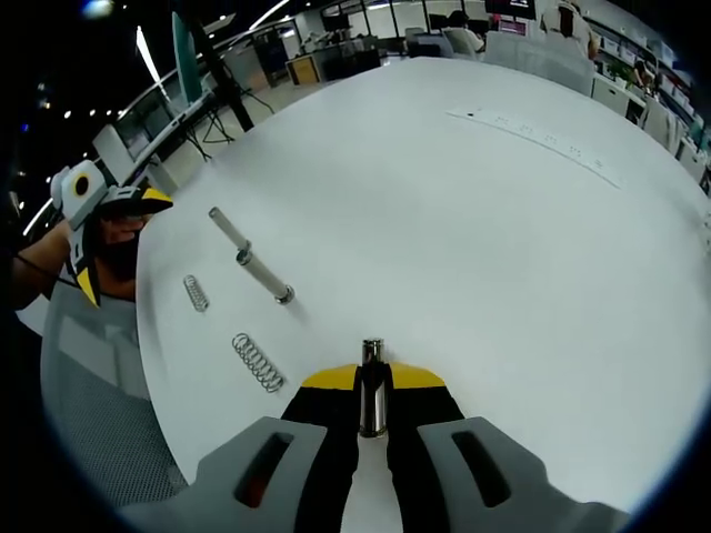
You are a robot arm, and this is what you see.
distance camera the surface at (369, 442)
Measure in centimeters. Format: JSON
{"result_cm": 11.0}

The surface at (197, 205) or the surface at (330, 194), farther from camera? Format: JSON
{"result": "surface at (197, 205)"}

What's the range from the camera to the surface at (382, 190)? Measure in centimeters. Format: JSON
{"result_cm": 22.9}

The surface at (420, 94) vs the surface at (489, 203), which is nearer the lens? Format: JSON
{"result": "surface at (489, 203)"}

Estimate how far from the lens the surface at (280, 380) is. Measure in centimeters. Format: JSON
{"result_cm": 14.3}

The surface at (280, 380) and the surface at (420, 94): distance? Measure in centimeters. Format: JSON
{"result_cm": 52.8}

